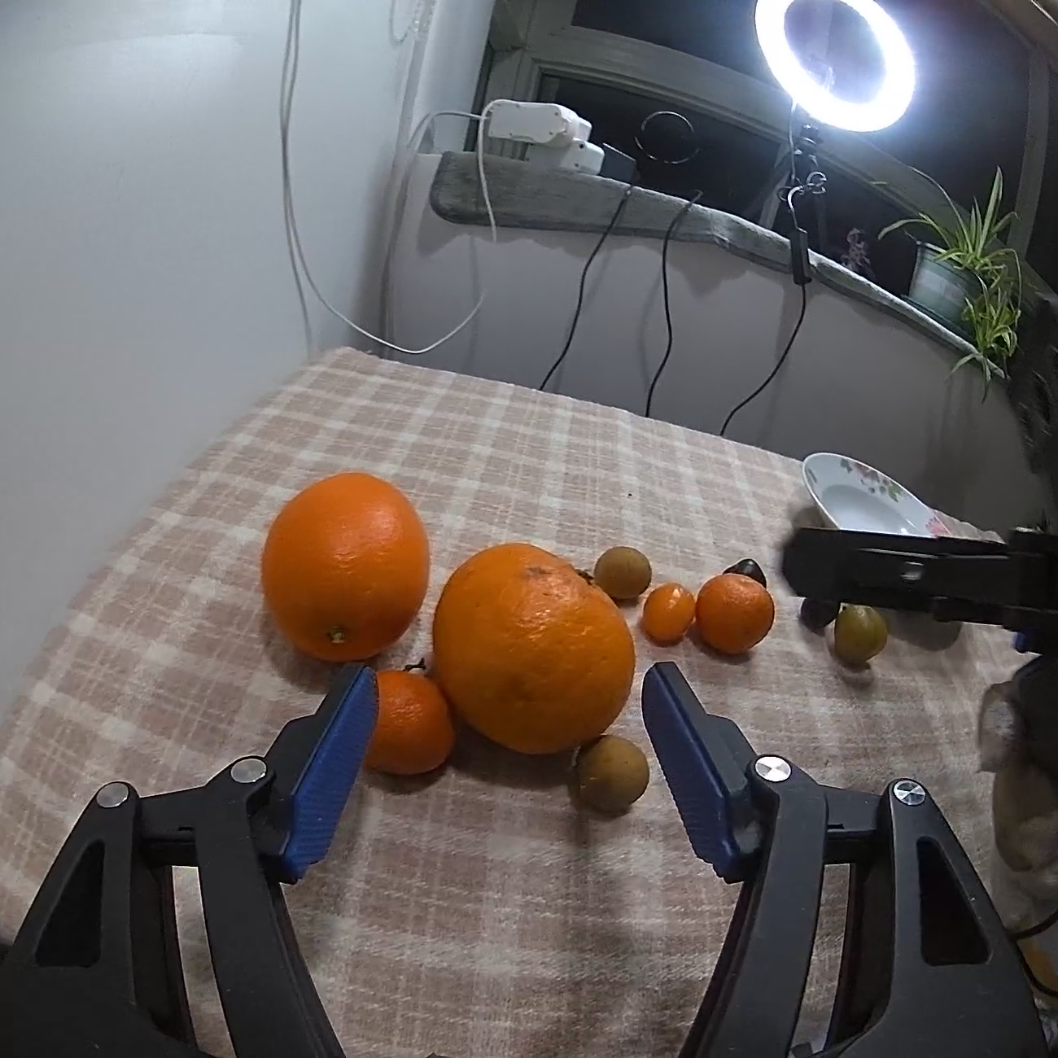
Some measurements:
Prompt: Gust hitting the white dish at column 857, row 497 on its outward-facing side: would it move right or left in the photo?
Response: left

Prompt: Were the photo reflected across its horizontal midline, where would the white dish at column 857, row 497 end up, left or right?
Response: right

